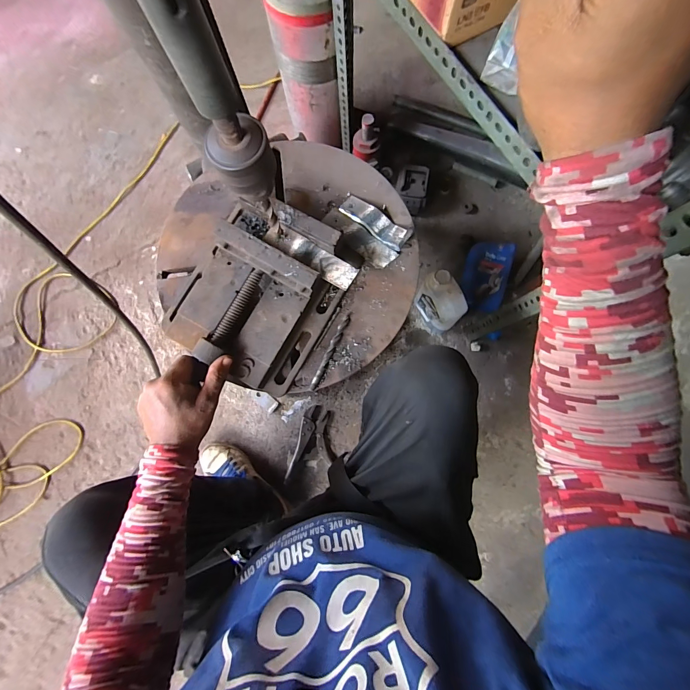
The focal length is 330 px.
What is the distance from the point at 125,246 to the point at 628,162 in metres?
1.13

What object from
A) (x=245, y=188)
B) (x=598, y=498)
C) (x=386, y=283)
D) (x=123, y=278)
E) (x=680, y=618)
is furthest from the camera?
(x=123, y=278)

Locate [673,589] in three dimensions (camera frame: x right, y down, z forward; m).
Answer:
(0.172, 0.128, 0.173)

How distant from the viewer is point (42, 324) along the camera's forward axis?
36.25 inches

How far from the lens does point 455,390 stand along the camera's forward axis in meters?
0.41

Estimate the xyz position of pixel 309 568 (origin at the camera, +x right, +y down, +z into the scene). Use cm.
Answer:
(-3.6, 22.7, 33.4)

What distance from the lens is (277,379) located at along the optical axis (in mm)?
463

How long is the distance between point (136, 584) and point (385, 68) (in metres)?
1.34

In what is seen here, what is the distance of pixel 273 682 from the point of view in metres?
0.22

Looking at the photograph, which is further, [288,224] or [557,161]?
[288,224]

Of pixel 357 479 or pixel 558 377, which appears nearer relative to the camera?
pixel 558 377

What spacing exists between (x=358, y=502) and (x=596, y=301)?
36.7cm

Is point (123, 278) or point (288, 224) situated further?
point (123, 278)

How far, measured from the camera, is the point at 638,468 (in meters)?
0.21

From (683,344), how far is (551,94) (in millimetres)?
1070

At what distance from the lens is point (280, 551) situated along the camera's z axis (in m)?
0.36

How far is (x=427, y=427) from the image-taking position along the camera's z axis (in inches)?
16.20

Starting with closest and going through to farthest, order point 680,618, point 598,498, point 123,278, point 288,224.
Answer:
point 680,618
point 598,498
point 288,224
point 123,278

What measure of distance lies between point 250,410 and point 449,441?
60.0 centimetres

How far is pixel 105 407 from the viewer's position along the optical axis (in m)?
0.89

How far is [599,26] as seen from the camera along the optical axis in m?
0.12

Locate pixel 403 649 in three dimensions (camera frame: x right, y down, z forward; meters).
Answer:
(0.037, 0.195, 0.210)

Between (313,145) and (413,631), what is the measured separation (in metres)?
0.60
